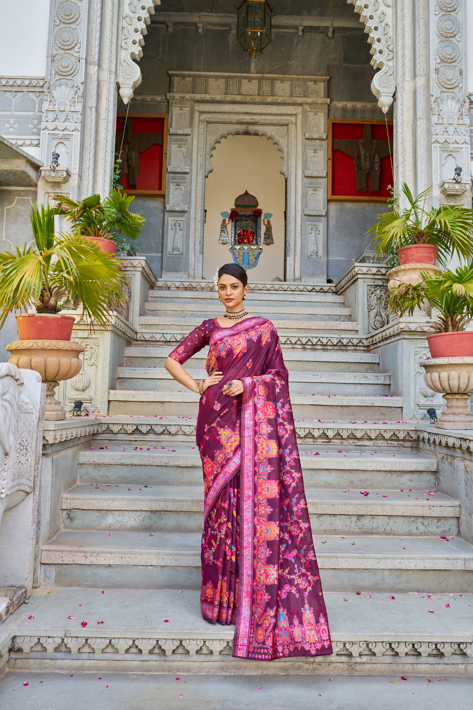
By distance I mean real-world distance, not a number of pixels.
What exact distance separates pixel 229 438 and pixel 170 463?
1.14 meters

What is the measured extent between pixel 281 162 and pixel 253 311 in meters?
8.38

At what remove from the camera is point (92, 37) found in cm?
545

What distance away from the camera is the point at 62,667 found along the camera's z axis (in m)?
2.07

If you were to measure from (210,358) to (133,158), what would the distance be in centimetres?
702

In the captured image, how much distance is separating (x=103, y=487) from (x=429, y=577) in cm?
183

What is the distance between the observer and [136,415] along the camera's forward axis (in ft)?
13.5

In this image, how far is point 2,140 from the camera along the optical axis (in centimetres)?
481

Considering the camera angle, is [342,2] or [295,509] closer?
[295,509]

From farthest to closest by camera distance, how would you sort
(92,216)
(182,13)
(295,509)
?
(182,13) > (92,216) > (295,509)

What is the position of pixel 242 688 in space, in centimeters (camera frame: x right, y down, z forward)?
(2, 124, 196)

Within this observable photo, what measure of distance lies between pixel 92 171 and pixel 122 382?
2360mm

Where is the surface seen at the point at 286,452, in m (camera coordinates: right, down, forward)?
(0.21, 0.41, 2.20)

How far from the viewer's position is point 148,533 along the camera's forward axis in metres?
2.85

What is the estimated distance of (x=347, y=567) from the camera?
8.36 ft

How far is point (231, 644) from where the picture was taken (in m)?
2.07

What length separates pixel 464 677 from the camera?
2.10m

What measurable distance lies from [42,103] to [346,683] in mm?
5705

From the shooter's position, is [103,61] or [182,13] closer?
[103,61]

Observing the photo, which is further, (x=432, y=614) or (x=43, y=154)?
(x=43, y=154)

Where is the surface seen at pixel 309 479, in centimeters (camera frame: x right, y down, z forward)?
(45, 76, 322)

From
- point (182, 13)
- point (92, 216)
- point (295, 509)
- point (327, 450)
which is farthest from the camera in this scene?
point (182, 13)

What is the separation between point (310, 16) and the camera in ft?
27.9
